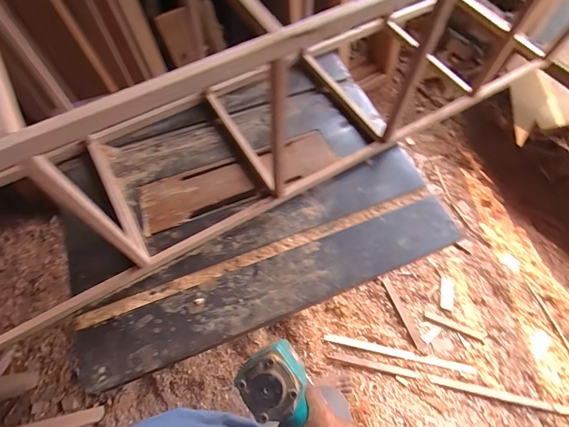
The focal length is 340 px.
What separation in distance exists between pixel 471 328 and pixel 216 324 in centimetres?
112.2

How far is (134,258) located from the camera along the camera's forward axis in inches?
23.21

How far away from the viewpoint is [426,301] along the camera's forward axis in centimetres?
135.5

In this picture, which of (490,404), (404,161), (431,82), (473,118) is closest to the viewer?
(404,161)

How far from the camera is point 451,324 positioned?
4.313ft

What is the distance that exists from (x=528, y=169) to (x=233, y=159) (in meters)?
1.484

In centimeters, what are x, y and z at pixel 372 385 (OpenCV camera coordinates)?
(30.8, 60.6, 117.7)

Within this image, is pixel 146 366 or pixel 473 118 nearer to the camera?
pixel 146 366

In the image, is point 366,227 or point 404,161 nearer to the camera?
point 366,227

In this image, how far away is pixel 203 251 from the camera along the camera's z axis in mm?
688

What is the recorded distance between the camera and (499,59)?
77.2cm

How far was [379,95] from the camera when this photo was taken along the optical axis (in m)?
1.976

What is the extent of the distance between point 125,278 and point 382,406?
96.0 cm

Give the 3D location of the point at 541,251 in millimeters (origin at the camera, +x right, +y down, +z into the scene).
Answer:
(1153, 169, 1503)

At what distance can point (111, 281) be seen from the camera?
0.634 metres

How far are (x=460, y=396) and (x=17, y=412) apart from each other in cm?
152.9

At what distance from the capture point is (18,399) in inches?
45.51

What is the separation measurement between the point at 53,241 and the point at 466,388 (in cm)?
172.9

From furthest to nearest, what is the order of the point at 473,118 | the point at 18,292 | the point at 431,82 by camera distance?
the point at 431,82 > the point at 473,118 > the point at 18,292

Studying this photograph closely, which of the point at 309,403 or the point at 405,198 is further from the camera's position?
the point at 405,198

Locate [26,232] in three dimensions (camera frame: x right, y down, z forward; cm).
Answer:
(-110.5, 8.0, 143.8)

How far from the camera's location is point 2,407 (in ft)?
3.702

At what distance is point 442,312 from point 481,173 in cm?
77.9
